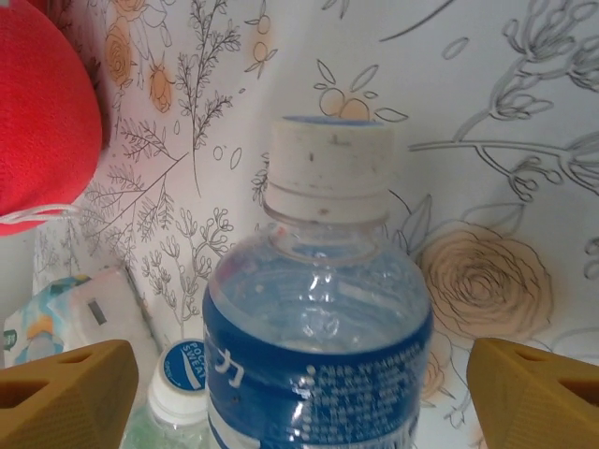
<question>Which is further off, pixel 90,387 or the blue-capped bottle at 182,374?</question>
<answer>the blue-capped bottle at 182,374</answer>
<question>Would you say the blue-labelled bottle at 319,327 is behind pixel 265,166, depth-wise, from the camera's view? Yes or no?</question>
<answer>no</answer>
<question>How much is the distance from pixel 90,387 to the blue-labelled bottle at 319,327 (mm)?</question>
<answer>49 millimeters</answer>
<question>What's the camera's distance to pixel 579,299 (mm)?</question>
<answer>95 millimeters</answer>
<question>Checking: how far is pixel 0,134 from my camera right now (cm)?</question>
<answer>15 centimeters</answer>
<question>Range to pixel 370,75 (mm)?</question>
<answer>113 millimeters</answer>
